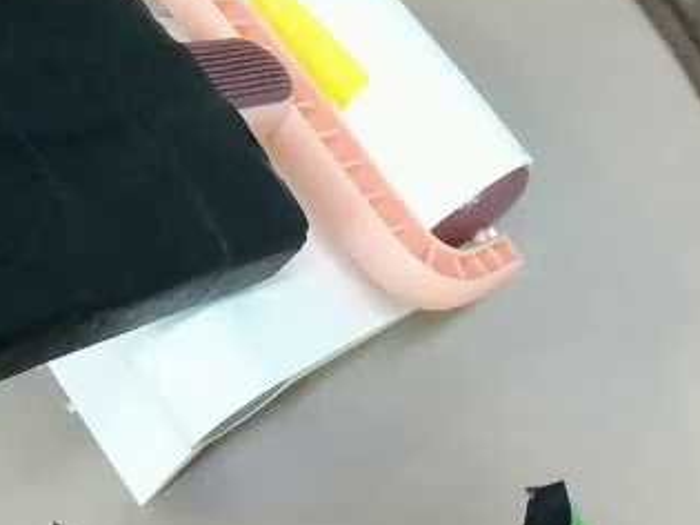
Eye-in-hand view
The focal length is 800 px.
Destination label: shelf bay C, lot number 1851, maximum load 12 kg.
Q1. What is the distance between the camera and point (538, 25)? Tell me briefly.
A1. 0.257 meters from the camera.

Q2. Which is the closer of the two, point (305, 179) or point (485, 401)? Answer in a sentence.
A2. Point (305, 179) is closest.

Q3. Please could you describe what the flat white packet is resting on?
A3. The flat white packet is resting on a grey surface.

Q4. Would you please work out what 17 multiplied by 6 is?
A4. 102

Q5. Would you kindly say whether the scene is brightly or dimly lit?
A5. Brightly lit

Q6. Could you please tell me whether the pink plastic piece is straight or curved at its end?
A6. Curved at its end

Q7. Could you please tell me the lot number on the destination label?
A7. 1851

Q8. Find the distance between point (538, 25) and the black foam handle seen at (7, 199). Answer in a sentence.
A8. I get 0.197 meters.

Q9. Which object lies further away from the lens, point (187, 223) or the black foam handle seen at (7, 199)? Answer in a sentence.
A9. Point (187, 223) is further.

